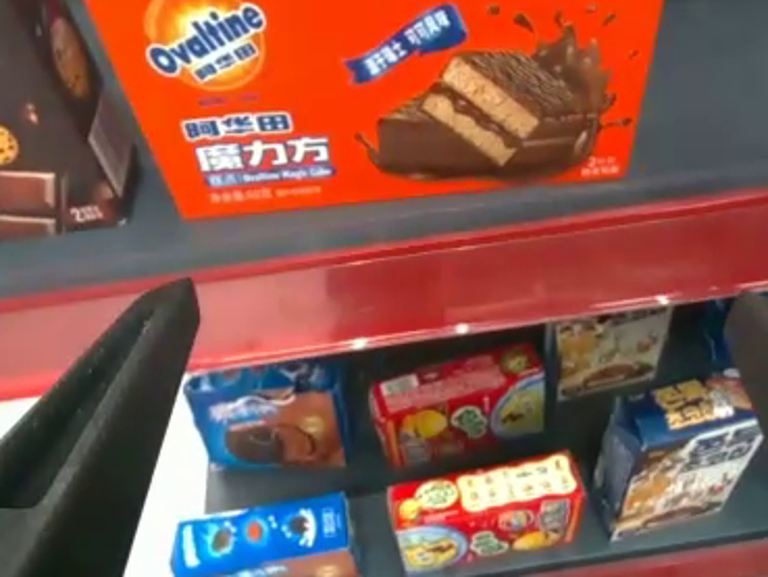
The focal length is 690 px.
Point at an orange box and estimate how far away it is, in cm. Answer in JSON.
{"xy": [340, 86], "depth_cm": 23.6}
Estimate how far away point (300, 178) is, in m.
0.27
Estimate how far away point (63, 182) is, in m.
0.26
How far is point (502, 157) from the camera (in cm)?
26.1
